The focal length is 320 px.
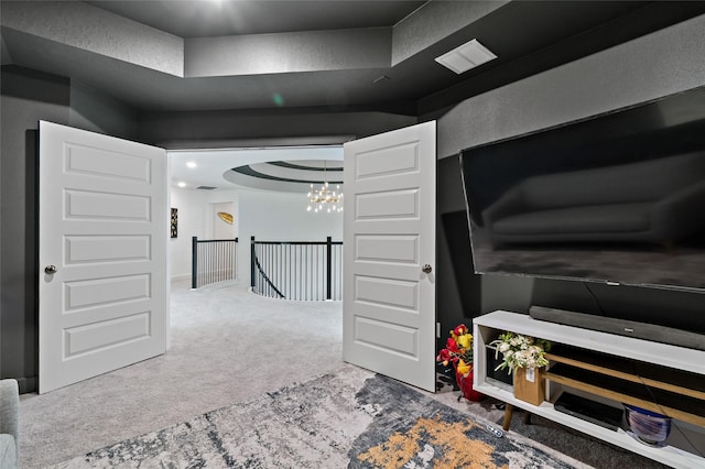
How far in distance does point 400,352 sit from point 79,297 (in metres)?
2.53

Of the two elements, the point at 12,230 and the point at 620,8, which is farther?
the point at 12,230

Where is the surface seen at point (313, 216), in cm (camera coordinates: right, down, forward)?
(-115, -54, 946)

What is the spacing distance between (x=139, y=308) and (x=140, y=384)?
70 centimetres

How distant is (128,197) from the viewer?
276cm

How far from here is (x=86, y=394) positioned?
229 cm

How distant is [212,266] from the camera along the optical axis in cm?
763

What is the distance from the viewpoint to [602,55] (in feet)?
5.90

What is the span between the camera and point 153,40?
7.65 ft

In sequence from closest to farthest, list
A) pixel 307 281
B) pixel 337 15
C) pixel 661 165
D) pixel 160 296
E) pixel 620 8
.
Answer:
pixel 661 165 < pixel 620 8 < pixel 337 15 < pixel 160 296 < pixel 307 281

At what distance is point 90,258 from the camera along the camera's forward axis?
8.36 feet

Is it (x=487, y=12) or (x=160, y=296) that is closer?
(x=487, y=12)

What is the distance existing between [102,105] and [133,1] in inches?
43.4

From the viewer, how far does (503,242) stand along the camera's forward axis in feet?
6.46

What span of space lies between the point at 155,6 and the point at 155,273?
83.9 inches

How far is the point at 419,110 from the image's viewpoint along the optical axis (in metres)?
2.79

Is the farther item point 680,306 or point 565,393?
point 565,393

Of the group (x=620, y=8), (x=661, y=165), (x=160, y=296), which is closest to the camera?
(x=661, y=165)

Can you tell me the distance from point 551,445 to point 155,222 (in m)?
3.39

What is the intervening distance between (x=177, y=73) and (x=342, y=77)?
124cm

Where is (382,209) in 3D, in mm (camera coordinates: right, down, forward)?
(245, -200, 2592)

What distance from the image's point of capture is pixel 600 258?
5.24ft

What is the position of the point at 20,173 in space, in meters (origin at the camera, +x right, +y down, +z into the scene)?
(-2.43, -0.45, 2.35)
